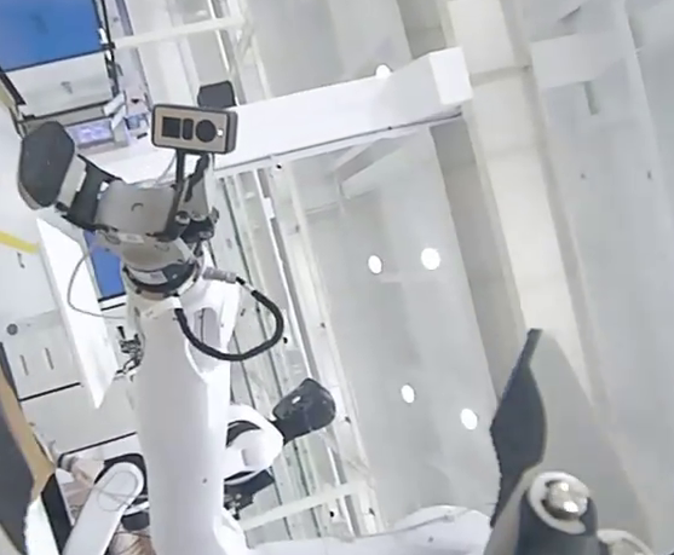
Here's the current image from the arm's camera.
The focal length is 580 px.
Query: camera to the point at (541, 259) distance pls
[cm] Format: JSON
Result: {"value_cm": 432.1}
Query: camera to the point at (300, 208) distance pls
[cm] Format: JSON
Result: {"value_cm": 627.2}
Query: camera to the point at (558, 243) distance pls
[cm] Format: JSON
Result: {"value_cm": 437.2}
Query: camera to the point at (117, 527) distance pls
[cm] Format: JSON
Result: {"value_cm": 198.7}
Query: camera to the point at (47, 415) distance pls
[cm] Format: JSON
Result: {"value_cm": 282.5}
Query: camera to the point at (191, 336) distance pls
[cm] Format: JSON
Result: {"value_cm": 48.0}
